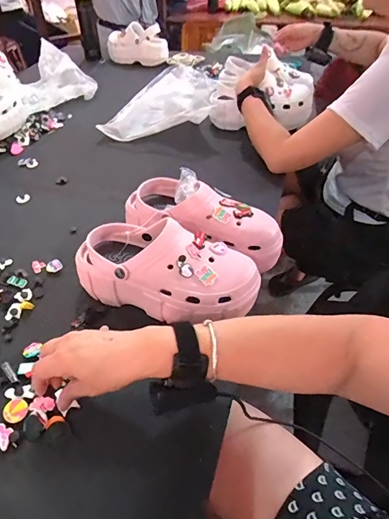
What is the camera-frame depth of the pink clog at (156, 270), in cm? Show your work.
Edges: (80, 245), (255, 301)
True size across the view ≈ 25.9 cm
Size in pixels = √((255 - 80)² + (301 - 245)²) = 184 px
Focal length ≈ 370 px
Distance = focal length · true size / size in pixels = 370 · 25.9 / 184 = 52.1 cm
